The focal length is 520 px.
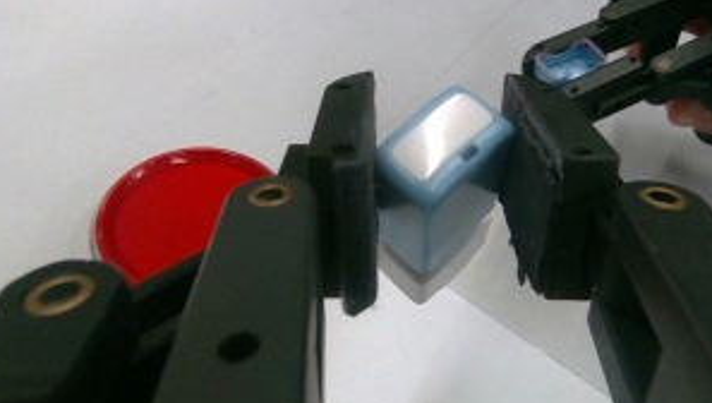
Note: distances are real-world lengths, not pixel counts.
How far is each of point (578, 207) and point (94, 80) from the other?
27.6 centimetres

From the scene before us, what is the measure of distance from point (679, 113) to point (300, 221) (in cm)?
22.2

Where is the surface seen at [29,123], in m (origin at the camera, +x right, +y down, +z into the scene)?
(-0.155, -0.038, 0.260)

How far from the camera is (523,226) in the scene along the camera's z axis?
0.306ft

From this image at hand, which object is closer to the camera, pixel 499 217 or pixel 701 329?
pixel 701 329

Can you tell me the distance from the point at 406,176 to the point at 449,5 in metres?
0.337

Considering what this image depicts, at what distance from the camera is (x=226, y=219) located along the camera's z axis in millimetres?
73

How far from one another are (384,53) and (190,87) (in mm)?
123

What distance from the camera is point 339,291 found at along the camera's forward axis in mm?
89

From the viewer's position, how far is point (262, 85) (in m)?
0.300

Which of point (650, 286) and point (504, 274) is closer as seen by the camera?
point (650, 286)

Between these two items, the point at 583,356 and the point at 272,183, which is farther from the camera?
the point at 583,356

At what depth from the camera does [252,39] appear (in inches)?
12.84

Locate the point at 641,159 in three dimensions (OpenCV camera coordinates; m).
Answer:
(0.175, -0.026, 0.304)

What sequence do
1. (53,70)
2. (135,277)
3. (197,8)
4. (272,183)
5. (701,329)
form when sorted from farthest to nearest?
(197,8) > (53,70) > (135,277) > (272,183) > (701,329)

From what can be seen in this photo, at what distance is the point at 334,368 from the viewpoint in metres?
0.203

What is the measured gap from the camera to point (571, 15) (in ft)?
1.332

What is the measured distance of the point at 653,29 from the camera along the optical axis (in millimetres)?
214

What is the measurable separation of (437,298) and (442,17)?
9.23 inches

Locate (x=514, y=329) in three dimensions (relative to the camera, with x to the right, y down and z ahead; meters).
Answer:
(0.068, 0.055, 0.222)

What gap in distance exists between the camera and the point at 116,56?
0.979 feet

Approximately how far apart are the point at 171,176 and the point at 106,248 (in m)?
0.043

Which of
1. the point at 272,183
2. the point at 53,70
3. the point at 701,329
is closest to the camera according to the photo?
the point at 701,329
